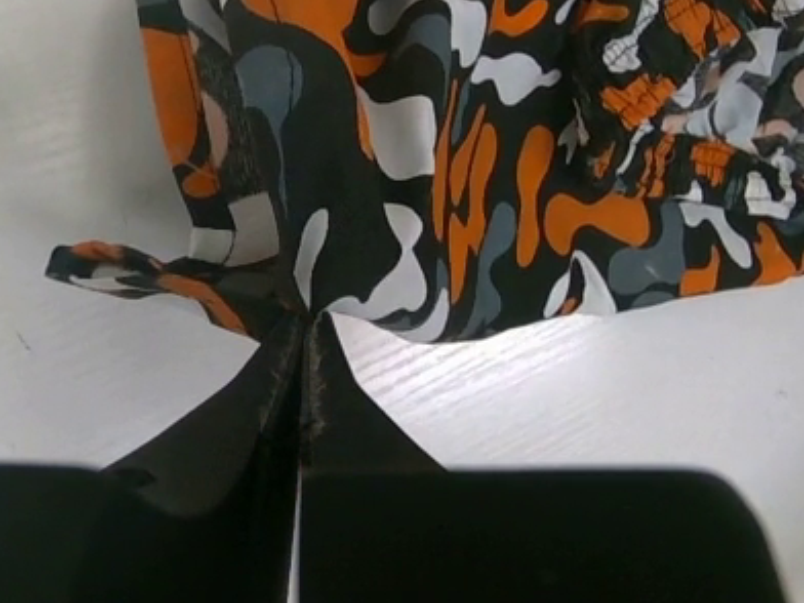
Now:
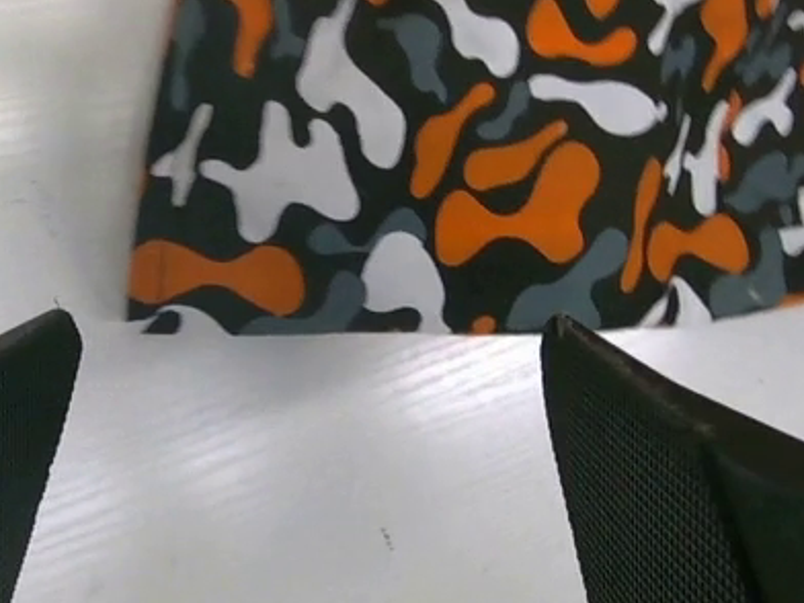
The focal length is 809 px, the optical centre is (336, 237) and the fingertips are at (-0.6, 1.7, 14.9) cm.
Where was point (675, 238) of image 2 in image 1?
[574, 210]
